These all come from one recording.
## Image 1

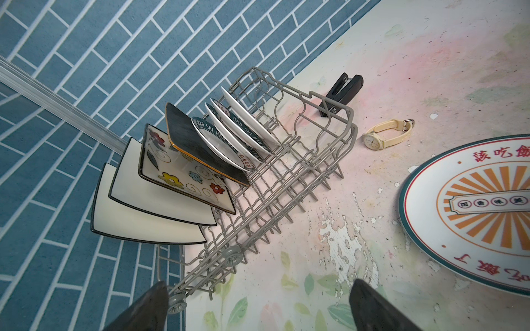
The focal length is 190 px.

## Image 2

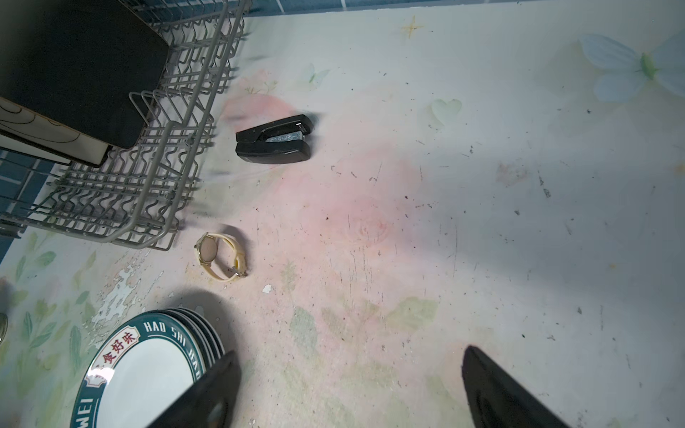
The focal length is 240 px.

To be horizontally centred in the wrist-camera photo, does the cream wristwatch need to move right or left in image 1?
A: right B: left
B
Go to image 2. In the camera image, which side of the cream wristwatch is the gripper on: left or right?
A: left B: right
B
